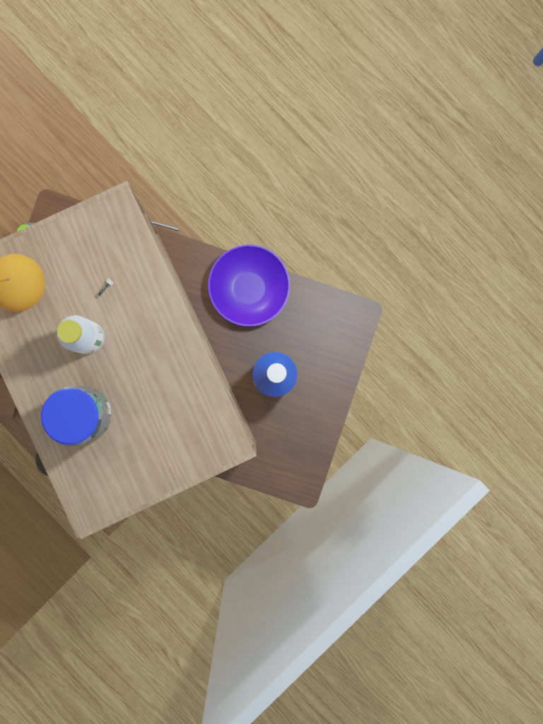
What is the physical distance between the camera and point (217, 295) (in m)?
1.771

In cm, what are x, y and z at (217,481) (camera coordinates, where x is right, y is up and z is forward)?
(-14.2, -31.3, 248.6)

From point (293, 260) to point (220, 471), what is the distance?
1230 millimetres

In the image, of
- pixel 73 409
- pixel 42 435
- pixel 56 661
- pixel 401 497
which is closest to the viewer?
pixel 73 409

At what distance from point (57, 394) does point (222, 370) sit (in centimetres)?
56.5

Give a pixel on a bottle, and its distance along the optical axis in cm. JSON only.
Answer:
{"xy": [275, 374], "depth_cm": 149.2}

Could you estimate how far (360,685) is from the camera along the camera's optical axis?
8.123 feet

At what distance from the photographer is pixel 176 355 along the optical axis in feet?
4.486

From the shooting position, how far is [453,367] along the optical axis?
2.507 metres

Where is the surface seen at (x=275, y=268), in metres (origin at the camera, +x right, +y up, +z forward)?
(0.007, 0.176, 1.777)

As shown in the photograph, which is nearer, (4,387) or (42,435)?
(42,435)

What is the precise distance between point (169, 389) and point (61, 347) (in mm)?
168

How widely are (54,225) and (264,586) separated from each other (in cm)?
91.8

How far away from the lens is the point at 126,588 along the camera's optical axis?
2.473 m

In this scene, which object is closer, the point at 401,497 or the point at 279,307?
the point at 401,497

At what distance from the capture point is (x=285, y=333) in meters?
1.796

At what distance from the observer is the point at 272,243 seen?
2509 millimetres

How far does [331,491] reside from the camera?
7.471ft
